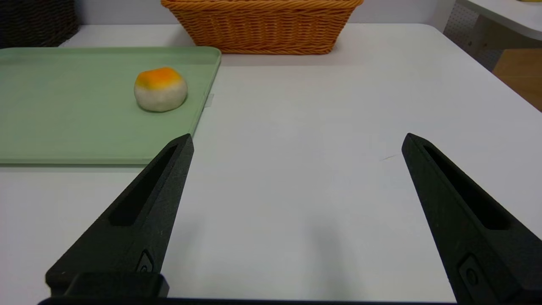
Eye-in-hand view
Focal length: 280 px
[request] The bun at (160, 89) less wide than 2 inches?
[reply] Nope
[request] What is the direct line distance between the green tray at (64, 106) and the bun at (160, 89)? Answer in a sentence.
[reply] I'd say 5.4 inches.
